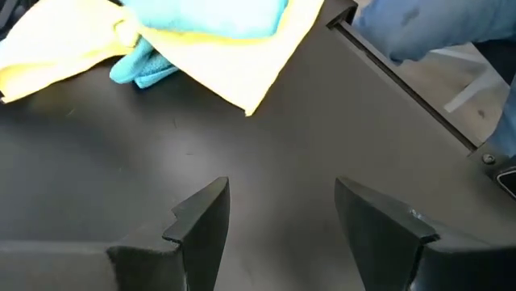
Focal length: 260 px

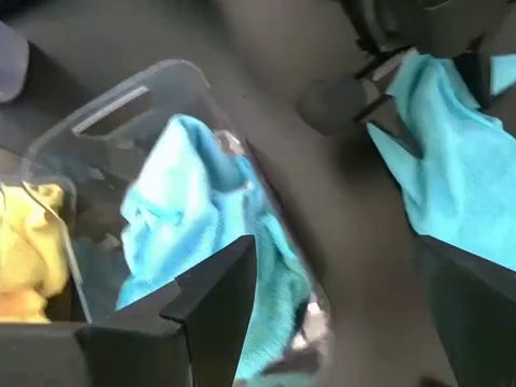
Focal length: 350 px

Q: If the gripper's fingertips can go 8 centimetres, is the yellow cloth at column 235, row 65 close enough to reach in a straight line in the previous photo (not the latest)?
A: no
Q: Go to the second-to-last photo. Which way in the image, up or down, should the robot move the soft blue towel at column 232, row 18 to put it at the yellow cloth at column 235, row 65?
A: down
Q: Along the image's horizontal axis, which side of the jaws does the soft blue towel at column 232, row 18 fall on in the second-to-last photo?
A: left
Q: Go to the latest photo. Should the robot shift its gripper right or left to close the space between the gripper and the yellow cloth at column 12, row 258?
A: left
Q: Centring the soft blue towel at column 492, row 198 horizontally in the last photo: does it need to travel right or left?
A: left
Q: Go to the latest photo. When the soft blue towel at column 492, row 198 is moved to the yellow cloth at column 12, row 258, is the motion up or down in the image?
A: down
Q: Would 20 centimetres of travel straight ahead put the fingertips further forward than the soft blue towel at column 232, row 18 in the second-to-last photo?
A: yes
